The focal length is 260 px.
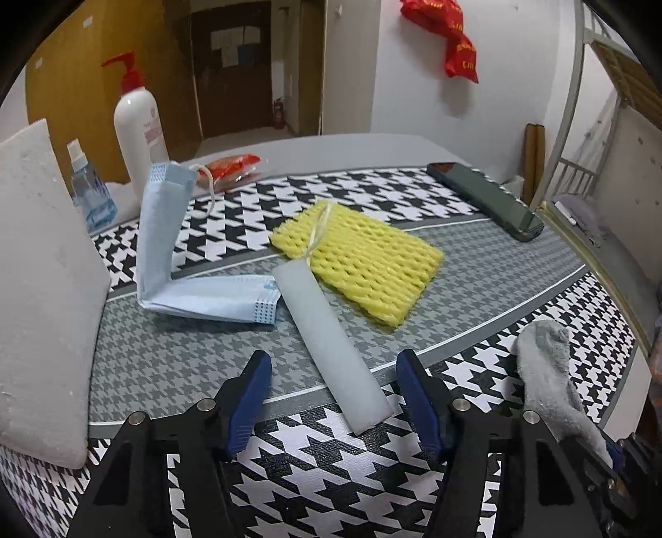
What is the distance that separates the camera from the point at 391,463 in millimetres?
97

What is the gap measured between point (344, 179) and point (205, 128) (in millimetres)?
3675

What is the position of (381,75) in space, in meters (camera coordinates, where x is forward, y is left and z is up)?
(0.864, -0.225, 0.993)

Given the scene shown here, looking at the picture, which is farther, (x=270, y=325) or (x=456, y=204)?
(x=456, y=204)

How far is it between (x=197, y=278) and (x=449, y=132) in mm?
1579

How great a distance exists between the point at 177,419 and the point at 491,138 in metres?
1.96

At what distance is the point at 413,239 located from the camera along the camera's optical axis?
0.582 ft

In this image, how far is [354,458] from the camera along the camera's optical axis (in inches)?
3.92

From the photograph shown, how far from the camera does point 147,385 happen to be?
0.11 metres

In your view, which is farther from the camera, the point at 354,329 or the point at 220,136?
the point at 220,136

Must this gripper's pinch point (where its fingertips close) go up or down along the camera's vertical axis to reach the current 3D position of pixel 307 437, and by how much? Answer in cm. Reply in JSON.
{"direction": "down", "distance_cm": 3.6}

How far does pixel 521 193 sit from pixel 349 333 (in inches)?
86.21

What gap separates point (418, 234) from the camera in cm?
20.9

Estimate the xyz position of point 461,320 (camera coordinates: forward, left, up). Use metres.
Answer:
(0.152, -0.085, -0.021)

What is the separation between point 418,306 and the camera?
0.16 metres

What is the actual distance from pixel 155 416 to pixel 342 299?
0.14m

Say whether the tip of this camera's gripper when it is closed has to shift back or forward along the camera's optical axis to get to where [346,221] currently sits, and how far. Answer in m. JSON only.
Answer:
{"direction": "forward", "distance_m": 0.057}

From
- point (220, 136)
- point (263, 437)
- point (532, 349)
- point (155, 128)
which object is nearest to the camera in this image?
point (263, 437)

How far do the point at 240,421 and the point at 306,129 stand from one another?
9.321 feet

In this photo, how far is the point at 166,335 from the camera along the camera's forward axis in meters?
0.14

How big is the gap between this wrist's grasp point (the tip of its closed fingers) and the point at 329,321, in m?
0.02

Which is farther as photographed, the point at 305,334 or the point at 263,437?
the point at 305,334

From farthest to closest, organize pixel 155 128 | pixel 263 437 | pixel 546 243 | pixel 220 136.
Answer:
1. pixel 220 136
2. pixel 546 243
3. pixel 155 128
4. pixel 263 437

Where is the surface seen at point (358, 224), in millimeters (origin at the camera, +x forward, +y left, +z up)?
(187, -19, 48)

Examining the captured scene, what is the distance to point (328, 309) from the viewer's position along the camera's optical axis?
14.3cm

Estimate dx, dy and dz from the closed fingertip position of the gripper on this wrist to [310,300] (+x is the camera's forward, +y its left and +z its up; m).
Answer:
(0.012, 0.012, 0.028)

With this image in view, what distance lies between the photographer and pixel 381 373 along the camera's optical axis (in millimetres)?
129
